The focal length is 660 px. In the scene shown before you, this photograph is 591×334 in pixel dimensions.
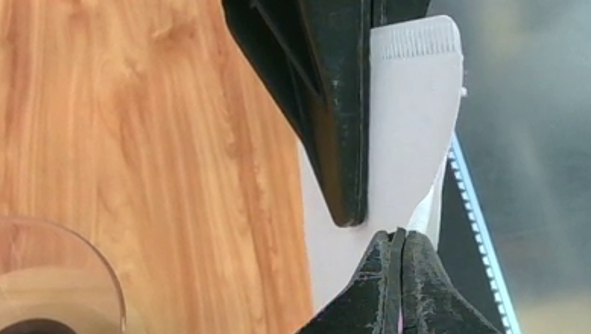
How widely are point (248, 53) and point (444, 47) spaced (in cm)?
7.8

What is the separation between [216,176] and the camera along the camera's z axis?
593 mm

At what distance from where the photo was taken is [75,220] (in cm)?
56.9

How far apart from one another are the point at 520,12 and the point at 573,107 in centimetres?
13.1

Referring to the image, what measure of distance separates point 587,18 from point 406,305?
0.709m

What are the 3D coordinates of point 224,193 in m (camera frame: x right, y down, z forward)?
(-0.059, 0.023, 0.585)

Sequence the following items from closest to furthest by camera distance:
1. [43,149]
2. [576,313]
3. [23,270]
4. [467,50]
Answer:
1. [23,270]
2. [576,313]
3. [43,149]
4. [467,50]

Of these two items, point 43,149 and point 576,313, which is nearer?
point 576,313

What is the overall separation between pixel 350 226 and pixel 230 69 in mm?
481

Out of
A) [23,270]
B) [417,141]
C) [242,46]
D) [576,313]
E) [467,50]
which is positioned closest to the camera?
[417,141]

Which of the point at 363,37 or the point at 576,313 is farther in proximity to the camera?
the point at 576,313

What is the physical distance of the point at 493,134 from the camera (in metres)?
0.623

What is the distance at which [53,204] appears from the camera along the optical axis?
22.65 inches

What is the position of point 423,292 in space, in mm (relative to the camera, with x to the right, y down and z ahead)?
(21, 20, 104)

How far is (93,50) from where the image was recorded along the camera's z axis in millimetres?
655

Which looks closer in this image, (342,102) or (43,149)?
(342,102)

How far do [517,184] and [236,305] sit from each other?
276 millimetres

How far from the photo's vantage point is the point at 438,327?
8.9 cm

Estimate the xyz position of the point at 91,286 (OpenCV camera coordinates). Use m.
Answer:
(-0.112, 0.067, 0.393)

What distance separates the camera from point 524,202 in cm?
58.5

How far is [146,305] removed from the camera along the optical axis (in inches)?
21.04

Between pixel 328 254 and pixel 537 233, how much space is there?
0.420 metres

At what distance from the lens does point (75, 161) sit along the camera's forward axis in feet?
1.954
